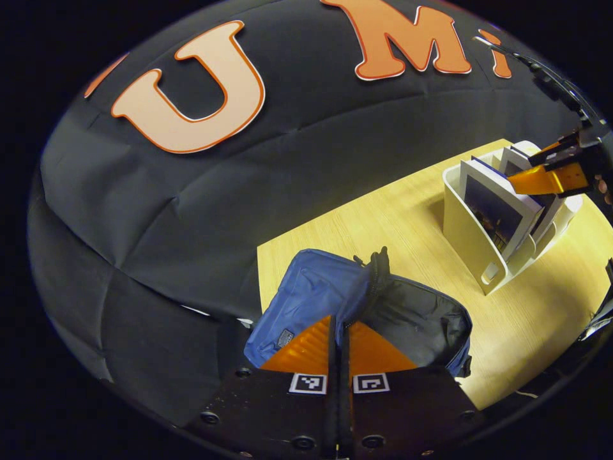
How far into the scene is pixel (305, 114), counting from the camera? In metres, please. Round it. Pixel (305, 114) has a depth from the camera of 0.36 metres.
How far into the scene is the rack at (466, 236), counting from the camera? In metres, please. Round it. The rack at (466, 236) has a depth from the camera of 0.31 metres.
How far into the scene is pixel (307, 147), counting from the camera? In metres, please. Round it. Pixel (307, 147) has a depth from the camera of 0.44 metres.
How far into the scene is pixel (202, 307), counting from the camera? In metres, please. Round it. Pixel (202, 307) has a depth from the camera of 0.60 metres.
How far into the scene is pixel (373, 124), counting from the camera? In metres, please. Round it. Pixel (373, 124) has a depth from the camera of 0.40 metres.
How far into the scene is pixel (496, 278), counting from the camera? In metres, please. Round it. Pixel (496, 278) has a depth from the camera of 0.23 metres.
